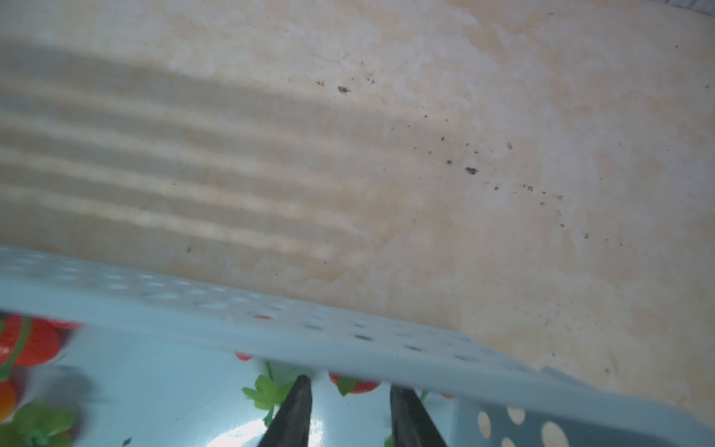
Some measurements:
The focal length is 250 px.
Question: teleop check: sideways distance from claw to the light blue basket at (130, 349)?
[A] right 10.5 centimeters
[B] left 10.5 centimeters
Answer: B

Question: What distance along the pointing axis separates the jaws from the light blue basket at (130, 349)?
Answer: 1.8 centimeters

